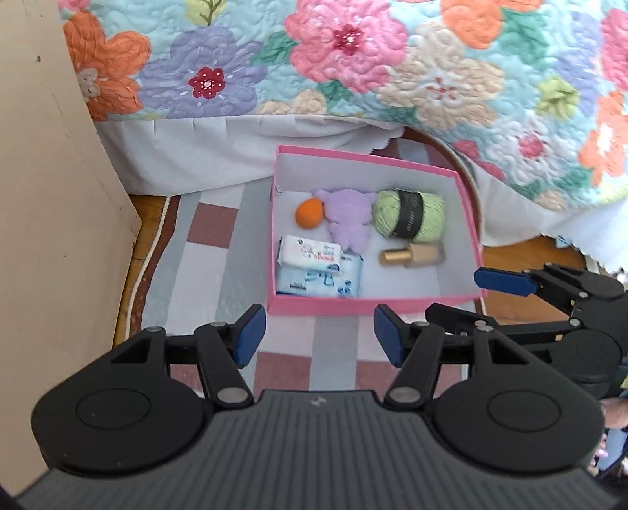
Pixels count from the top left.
Q: Give the depth of the spot at pixel (487,25) relative to the camera. Round it.
A: 20 cm
Q: Give the depth of the spot at pixel (183,169) relative to the camera. Round it.
A: 39 cm
Q: Give the depth of the spot at pixel (357,126) relative to the camera. Round it.
A: 45 cm
Q: Give the depth of the spot at pixel (347,478) relative to the camera. Round it.
A: 4 cm
Q: Give the depth of the spot at pixel (411,448) relative to the camera. Round it.
A: 4 cm
Q: Give the depth of the spot at pixel (269,335) relative to the camera. Round it.
A: 37 cm
Q: depth from camera for the spot at pixel (366,33)
Round it.
A: 28 cm
